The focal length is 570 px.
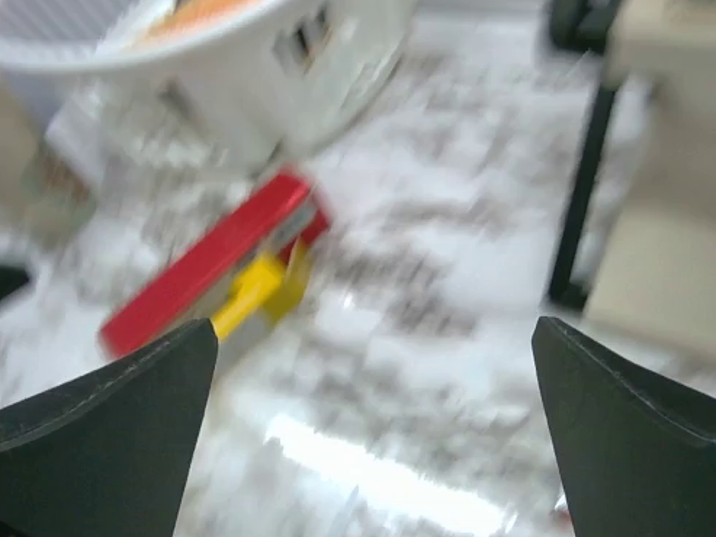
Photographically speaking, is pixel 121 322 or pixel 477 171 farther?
pixel 477 171

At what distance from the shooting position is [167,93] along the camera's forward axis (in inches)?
17.16

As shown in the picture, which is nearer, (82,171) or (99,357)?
(99,357)

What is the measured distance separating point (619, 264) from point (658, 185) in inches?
2.81

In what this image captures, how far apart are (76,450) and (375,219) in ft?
1.266

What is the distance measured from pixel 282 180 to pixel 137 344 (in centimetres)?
15.9

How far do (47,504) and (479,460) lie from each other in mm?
301

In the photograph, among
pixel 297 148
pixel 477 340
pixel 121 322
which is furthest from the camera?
pixel 297 148

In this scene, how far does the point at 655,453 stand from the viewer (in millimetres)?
78

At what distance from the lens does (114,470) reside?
0.326ft

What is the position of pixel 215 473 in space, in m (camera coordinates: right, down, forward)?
(-0.095, 0.138, 0.390)

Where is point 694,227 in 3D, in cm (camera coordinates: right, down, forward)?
(21.8, -2.7, 35.4)

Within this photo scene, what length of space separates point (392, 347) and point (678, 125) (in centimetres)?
26.4

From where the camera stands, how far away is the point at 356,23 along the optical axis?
0.521m

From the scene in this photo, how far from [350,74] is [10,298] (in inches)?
14.00

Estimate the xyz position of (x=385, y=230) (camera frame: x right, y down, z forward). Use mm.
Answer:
(22, -31, 456)

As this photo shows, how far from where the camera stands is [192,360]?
0.448 ft

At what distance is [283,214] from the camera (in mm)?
430

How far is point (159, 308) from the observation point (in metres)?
0.416

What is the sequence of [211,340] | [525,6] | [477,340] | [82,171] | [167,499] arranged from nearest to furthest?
[167,499]
[211,340]
[477,340]
[525,6]
[82,171]

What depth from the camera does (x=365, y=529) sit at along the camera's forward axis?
344 mm

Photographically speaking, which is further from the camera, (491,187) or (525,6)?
(525,6)

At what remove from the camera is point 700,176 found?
1.221ft
